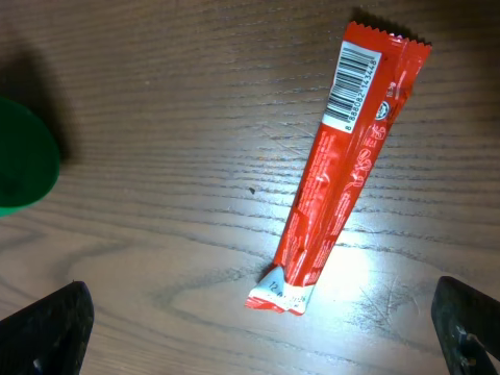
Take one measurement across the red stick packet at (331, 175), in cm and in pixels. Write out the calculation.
True size ~ 14.7 cm
Endpoints: (275, 310), (392, 30)
Size in the image = sqrt((392 - 275)**2 + (310 - 30)**2) = 303 px
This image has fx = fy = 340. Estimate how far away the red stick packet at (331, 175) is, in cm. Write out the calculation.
Distance = focal length * true size / size in the image = 340 * 14.7 / 303 = 16.5 cm
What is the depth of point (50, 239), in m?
0.253
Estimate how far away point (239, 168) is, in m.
0.178
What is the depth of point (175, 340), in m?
0.249
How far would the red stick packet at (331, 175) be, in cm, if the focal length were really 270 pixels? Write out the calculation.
Distance = focal length * true size / size in the image = 270 * 14.7 / 303 = 13.1 cm
